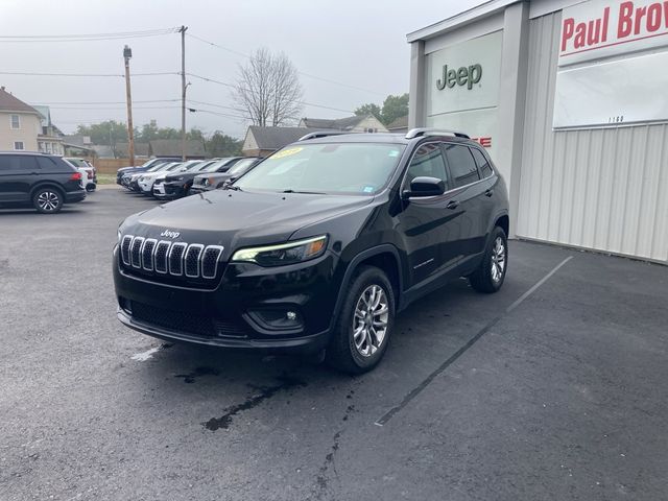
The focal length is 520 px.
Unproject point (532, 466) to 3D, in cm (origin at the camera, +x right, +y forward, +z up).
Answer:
(109, 285, -119)

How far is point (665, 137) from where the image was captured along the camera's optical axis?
817 cm

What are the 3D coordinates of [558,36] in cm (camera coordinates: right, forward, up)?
(423, 974, 404)

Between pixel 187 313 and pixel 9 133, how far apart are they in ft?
184

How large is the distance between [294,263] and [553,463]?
1.91m

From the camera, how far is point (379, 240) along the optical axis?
3939mm

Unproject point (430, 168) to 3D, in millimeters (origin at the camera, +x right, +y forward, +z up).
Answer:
(920, 4934, 781)

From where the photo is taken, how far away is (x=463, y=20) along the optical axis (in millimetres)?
11727

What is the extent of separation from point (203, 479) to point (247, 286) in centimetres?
115

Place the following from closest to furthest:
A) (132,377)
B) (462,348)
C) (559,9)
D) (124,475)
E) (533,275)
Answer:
(124,475) → (132,377) → (462,348) → (533,275) → (559,9)

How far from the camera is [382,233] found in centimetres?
399

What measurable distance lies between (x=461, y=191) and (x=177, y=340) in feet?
10.8

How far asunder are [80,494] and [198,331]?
1.19 meters

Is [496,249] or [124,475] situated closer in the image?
[124,475]

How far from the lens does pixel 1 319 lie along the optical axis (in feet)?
17.0

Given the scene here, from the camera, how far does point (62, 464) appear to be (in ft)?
9.16

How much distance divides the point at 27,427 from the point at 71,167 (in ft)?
44.4

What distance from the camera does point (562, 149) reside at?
980 centimetres

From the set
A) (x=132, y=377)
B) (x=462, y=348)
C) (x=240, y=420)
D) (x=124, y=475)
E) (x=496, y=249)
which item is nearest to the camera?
(x=124, y=475)

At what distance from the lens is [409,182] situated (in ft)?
14.7

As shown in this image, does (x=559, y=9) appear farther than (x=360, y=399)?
Yes

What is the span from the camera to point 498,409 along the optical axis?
11.4 feet

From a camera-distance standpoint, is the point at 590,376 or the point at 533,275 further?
the point at 533,275
